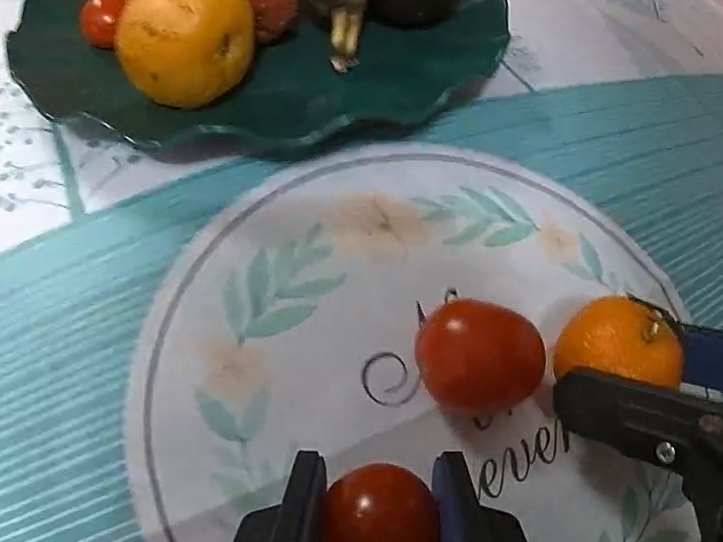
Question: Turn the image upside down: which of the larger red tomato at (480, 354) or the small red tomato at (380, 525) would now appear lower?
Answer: the larger red tomato

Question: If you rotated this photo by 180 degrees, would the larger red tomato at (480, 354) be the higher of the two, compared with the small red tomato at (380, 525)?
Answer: no

